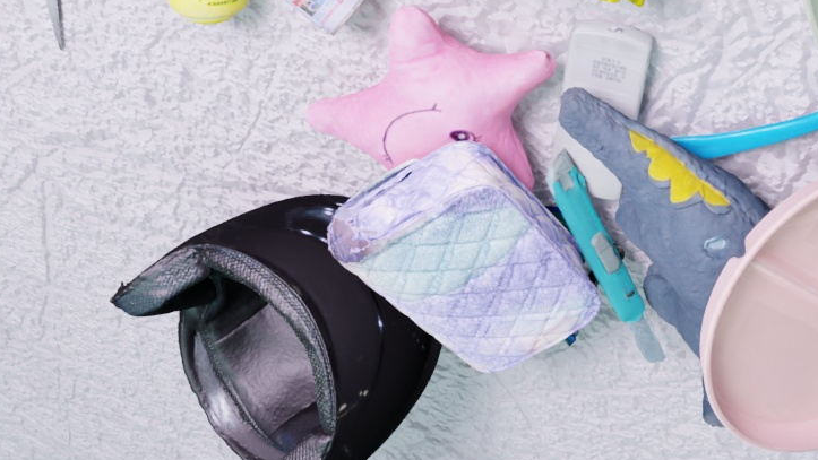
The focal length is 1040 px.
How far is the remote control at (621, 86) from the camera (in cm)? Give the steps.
Opposite edges: (624, 25), (591, 196)
True size across the view ≈ 12.7 cm
Apparent size = √((624 − 591)² + (196 − 25)²) = 174 px
Distance = focal length × true size ÷ apparent size = 1040 × 12.7 ÷ 174 = 75.9 cm
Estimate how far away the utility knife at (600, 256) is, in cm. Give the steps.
Opposite edges: (554, 158), (652, 362)
True size across the view ≈ 17.3 cm
Apparent size = √((652 − 554)² + (362 − 158)²) = 226 px
Distance = focal length × true size ÷ apparent size = 1040 × 17.3 ÷ 226 = 79.6 cm
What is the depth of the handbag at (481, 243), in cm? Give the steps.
Opposite edges: (390, 170), (559, 344)
True size across the view ≈ 18.2 cm
Apparent size = √((559 − 390)² + (344 − 170)²) = 243 px
Distance = focal length × true size ÷ apparent size = 1040 × 18.2 ÷ 243 = 77.9 cm
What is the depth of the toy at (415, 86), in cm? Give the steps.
Opposite edges: (308, 107), (533, 186)
True size across the view ≈ 17.8 cm
Apparent size = √((533 − 308)² + (186 − 107)²) = 238 px
Distance = focal length × true size ÷ apparent size = 1040 × 17.8 ÷ 238 = 77.8 cm
